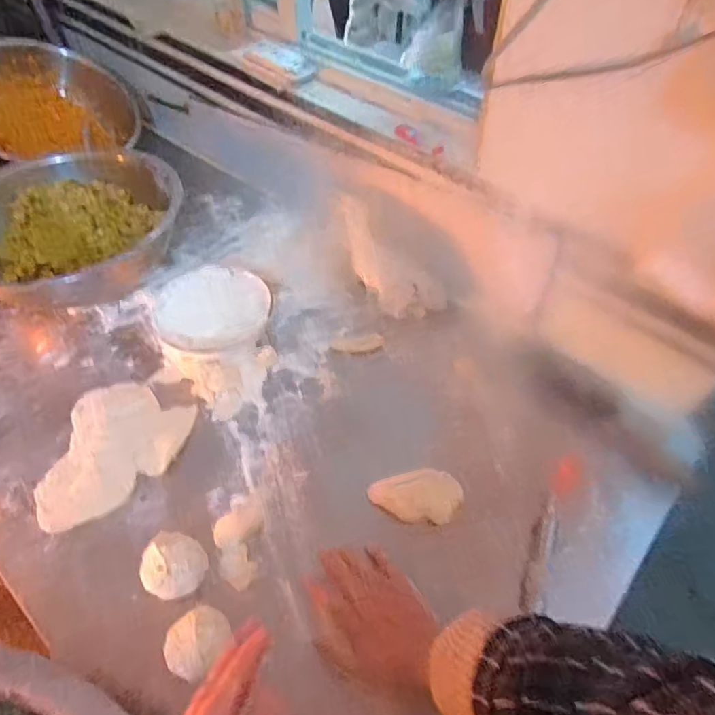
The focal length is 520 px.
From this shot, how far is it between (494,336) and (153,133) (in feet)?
3.074

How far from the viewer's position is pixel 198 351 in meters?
0.762

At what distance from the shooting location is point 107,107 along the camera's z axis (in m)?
1.128

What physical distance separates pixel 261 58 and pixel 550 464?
0.815 metres

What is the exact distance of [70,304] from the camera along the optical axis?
0.854m

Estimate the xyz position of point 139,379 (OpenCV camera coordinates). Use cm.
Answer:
(-31.8, 3.2, 76.2)

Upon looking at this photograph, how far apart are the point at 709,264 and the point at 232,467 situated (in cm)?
60.3

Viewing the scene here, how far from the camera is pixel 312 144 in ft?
2.960

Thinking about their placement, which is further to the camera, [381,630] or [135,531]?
[135,531]

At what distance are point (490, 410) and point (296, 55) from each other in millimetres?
681

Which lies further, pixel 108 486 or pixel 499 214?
pixel 499 214

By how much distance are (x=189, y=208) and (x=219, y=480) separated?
0.607 meters

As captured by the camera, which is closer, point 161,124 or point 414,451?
point 414,451

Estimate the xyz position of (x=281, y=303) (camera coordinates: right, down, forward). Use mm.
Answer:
(-126, -90, 863)

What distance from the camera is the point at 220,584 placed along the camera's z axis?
1.914 ft

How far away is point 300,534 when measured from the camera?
625 millimetres

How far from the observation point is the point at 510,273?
0.772 m

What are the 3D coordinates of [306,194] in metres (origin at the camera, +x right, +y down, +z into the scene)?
(-0.094, -0.305, 0.968)

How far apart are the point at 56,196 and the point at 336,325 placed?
22.14 inches

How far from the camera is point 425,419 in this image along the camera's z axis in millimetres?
722

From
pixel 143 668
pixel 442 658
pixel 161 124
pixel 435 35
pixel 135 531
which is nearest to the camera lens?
pixel 442 658

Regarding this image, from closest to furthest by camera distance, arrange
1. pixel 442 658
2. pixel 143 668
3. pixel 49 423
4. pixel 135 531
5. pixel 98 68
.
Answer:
pixel 442 658
pixel 143 668
pixel 135 531
pixel 49 423
pixel 98 68

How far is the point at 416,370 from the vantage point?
0.773 metres
